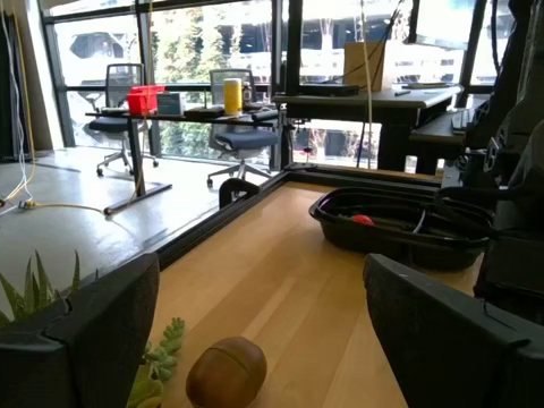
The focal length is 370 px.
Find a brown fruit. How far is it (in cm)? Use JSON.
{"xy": [224, 380], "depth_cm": 25.5}
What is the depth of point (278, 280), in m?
0.443
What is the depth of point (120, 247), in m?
2.166
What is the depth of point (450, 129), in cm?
97.7
